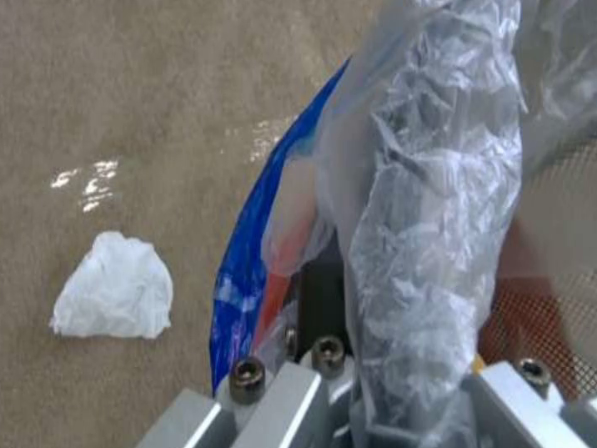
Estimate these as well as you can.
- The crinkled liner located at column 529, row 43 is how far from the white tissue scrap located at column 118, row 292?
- 404 millimetres
